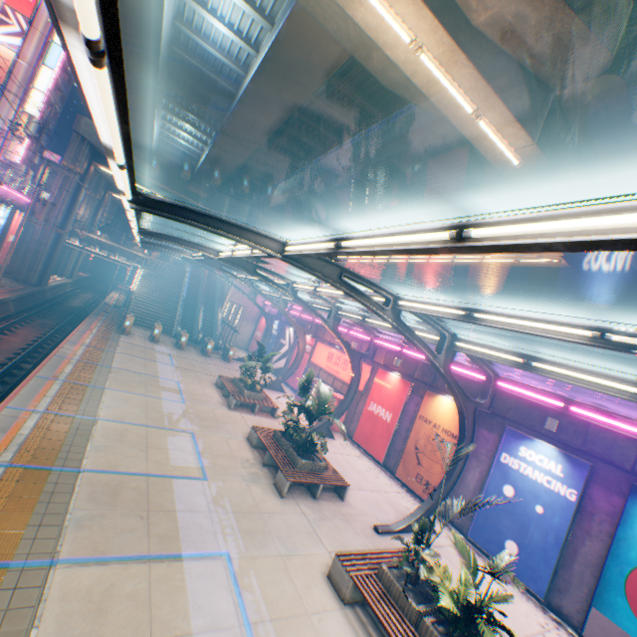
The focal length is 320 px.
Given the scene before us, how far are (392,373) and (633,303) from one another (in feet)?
41.6

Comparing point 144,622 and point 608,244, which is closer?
point 608,244

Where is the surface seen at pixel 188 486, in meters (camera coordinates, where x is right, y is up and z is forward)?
(-3.67, -4.73, 8.99)

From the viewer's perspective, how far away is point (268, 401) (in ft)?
58.5

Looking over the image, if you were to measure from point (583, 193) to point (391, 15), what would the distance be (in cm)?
836

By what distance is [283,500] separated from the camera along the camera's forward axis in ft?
33.0

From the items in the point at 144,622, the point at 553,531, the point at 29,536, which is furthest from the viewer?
the point at 553,531

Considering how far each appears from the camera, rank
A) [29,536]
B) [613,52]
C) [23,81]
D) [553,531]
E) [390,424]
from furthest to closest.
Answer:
1. [23,81]
2. [390,424]
3. [553,531]
4. [613,52]
5. [29,536]

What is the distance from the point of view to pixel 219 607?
232 inches

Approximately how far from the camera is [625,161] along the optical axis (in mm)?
9336

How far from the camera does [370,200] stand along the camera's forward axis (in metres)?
23.1

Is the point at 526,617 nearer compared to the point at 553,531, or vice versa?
the point at 526,617

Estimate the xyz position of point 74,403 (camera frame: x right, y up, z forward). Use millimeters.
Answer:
(-8523, -2968, 11109)

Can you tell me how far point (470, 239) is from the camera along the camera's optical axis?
3.15 metres

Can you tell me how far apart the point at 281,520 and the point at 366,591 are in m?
3.07

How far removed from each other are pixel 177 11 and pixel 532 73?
44.7ft

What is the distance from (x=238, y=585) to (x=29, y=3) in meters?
66.0

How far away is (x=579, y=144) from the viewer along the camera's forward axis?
31.7ft

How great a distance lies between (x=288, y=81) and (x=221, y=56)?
443cm

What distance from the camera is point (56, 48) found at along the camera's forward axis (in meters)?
43.7

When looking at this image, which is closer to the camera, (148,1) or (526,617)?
(526,617)

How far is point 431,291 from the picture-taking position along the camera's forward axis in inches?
1766

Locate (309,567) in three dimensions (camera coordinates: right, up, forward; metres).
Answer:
(-0.23, -6.01, 7.68)
